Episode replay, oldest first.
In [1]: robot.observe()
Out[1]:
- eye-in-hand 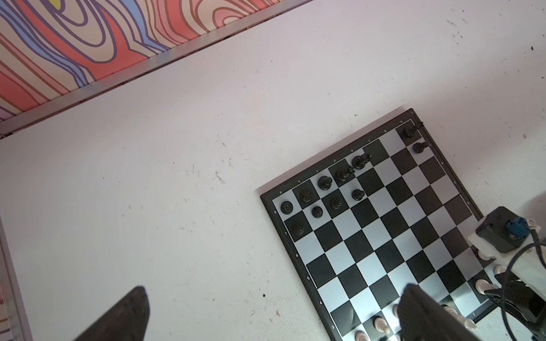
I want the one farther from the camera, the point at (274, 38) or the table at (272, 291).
point at (274, 38)

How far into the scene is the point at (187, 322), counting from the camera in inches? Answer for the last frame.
14.0

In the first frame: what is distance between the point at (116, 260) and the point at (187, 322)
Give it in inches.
5.2

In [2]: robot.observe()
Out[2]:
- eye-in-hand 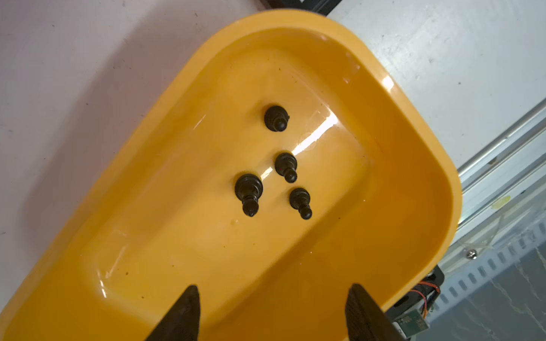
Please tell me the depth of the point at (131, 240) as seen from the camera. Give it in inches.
7.3

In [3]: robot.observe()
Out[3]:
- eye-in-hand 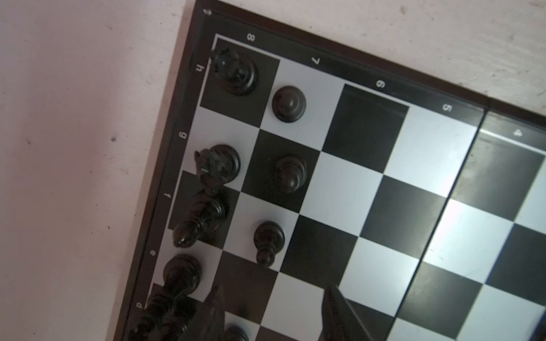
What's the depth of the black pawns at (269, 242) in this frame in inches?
5.0

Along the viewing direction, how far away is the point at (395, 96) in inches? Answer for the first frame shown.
16.9

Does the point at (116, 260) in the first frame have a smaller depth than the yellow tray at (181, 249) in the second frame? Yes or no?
No

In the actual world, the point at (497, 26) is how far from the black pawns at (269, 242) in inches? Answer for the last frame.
5.9

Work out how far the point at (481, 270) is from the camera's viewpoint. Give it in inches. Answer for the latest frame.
5.0

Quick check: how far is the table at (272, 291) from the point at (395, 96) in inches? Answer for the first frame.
14.0

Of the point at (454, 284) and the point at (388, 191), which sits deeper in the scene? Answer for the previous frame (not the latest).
point at (454, 284)

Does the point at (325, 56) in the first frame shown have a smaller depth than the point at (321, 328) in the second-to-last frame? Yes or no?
No

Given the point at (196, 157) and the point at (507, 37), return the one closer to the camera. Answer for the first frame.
point at (196, 157)

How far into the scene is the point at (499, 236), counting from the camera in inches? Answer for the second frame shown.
9.4

